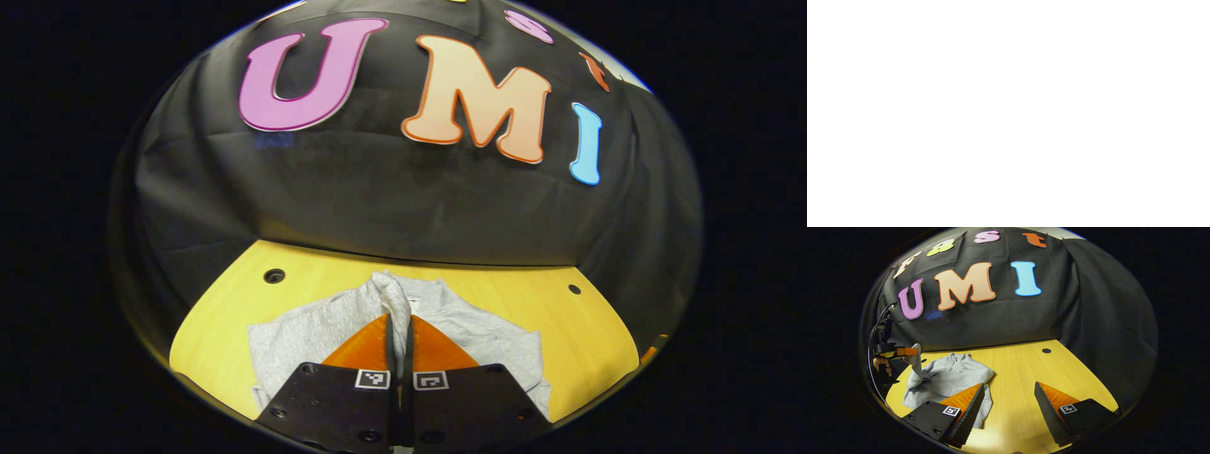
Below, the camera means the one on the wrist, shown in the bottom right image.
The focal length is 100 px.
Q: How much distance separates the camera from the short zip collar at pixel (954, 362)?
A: 52.5 centimetres.
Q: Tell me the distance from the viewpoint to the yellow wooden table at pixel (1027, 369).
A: 45.1 centimetres.
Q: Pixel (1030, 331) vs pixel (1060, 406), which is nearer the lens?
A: Pixel (1060, 406).
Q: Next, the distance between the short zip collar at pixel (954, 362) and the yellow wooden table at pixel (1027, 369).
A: 41.3 centimetres.
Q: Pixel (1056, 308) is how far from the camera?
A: 59.7 centimetres.
